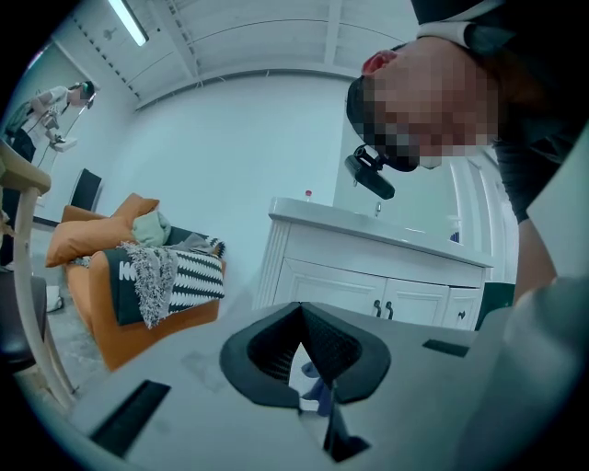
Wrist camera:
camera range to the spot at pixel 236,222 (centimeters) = 81.1
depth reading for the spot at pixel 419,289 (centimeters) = 32.7
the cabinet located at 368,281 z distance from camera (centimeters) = 33.2
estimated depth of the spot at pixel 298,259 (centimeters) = 33.5
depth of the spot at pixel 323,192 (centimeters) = 84.5
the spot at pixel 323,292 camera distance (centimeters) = 32.8
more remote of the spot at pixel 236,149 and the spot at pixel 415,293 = spot at pixel 236,149
